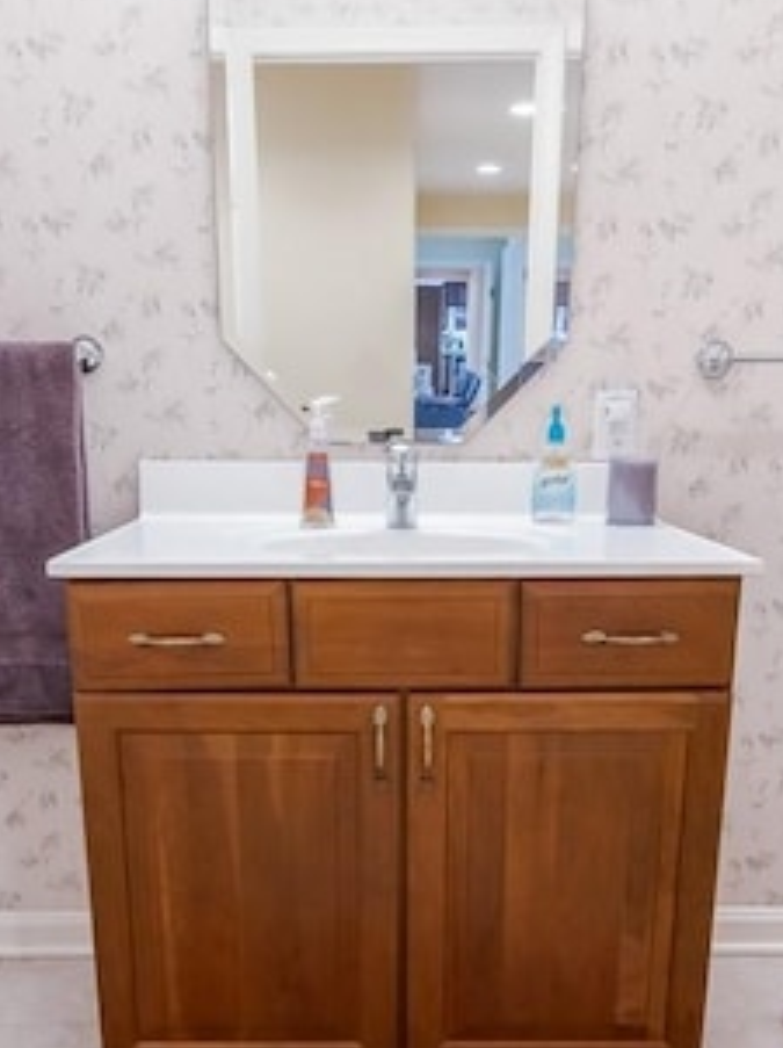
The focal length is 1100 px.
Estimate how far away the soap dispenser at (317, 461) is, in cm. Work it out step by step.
Endpoints: (320, 396), (318, 528)
True span: about 21.4 cm
Span in the image = sqrt((320 - 318)^2 + (528 - 396)^2) = 132 px
Distance = focal length * true span / span in the image = 1100 * 21.4 / 132 = 178.3 cm
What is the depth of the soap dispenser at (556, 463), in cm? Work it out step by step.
Endpoints: (553, 404), (553, 524)
True span: about 19.6 cm
Span in the image = 524 - 404 = 120 px
Distance = focal length * true span / span in the image = 1100 * 19.6 / 120 = 179.7 cm
